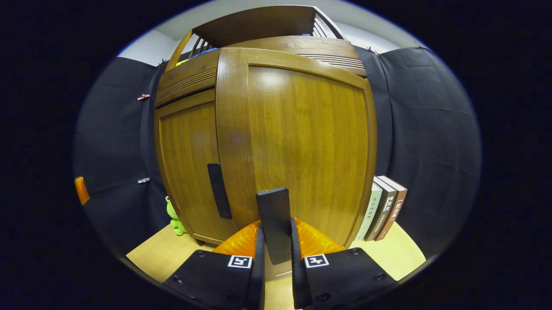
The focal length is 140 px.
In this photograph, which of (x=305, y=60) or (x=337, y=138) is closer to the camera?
(x=305, y=60)

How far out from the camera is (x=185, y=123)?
0.251m

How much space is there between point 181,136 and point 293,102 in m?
0.263

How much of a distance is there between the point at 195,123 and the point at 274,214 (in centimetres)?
26.0

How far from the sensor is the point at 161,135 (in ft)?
0.850

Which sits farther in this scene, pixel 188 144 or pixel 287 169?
pixel 188 144

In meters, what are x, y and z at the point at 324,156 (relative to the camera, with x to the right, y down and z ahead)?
(0.066, -0.003, 0.188)

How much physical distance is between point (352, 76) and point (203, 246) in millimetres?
778

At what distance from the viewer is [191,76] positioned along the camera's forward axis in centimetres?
22.5

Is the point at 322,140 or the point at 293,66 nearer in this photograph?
the point at 293,66

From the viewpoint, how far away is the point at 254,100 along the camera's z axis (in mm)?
131

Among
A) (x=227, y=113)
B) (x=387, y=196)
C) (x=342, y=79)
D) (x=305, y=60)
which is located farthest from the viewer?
(x=387, y=196)

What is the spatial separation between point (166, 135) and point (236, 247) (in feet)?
1.105

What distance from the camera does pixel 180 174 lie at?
28.1 cm

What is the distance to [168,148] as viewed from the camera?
267 mm

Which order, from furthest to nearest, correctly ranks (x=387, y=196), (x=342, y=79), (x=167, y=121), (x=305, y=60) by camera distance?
1. (x=387, y=196)
2. (x=167, y=121)
3. (x=342, y=79)
4. (x=305, y=60)

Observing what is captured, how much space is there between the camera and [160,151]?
26.6cm

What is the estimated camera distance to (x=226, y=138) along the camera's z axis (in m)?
0.121

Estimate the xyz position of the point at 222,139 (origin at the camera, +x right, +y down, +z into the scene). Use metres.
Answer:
(-0.051, -0.020, 0.120)

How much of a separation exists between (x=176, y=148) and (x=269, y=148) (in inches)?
10.30

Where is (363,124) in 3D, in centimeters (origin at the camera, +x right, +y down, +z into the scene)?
(16.1, -7.3, 21.6)

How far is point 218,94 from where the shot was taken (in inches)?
4.30

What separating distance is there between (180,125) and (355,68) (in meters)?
0.415
